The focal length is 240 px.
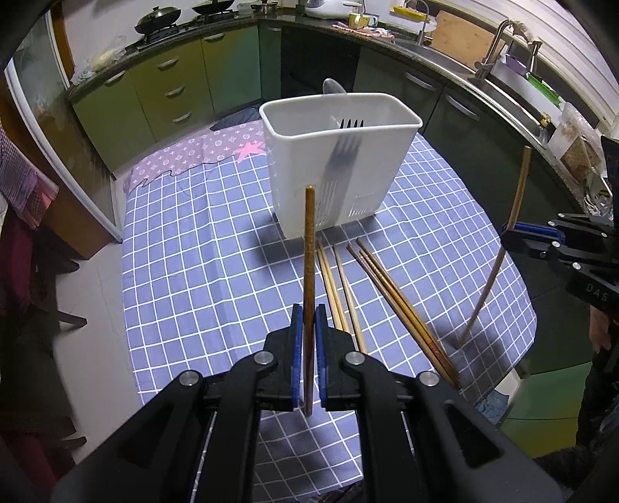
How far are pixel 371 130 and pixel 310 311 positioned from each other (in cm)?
14.8

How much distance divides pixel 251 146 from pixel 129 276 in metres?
0.29

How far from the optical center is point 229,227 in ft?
0.99

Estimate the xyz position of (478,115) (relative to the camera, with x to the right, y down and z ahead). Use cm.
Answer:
(55.5, -44.6, 52.3)

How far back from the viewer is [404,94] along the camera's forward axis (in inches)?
28.16

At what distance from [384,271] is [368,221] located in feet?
0.25

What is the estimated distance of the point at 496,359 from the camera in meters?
0.23

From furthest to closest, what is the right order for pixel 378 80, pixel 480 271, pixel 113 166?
1. pixel 113 166
2. pixel 378 80
3. pixel 480 271

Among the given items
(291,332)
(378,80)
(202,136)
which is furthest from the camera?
(378,80)

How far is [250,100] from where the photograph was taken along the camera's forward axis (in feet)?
5.10

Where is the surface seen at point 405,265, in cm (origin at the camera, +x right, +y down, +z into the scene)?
(12.8, 1.6, 29.2)

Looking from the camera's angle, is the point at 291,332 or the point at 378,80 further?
the point at 378,80

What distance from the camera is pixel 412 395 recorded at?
6.5cm

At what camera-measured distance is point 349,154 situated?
19.1 centimetres

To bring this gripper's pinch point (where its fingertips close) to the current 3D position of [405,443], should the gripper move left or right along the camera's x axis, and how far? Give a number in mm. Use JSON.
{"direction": "right", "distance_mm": 25}

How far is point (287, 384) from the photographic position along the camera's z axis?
0.234 ft

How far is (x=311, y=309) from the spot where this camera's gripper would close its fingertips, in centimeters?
1.5

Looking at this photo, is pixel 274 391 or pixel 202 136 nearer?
pixel 274 391

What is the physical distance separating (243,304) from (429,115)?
0.89 m

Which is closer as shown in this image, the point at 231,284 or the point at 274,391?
the point at 274,391

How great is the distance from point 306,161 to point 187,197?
0.753ft

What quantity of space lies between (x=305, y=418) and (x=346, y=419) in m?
0.04

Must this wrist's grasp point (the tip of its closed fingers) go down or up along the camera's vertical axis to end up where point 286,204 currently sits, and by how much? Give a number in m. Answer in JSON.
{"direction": "up", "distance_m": 0.083}

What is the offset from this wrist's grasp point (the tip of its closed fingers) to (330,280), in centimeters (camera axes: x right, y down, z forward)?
(2.8, -0.4, 14.5)

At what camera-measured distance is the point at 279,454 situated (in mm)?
185

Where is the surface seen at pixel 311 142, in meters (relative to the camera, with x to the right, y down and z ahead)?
(0.003, -0.083, 0.165)

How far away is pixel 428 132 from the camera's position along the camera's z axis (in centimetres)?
74.0
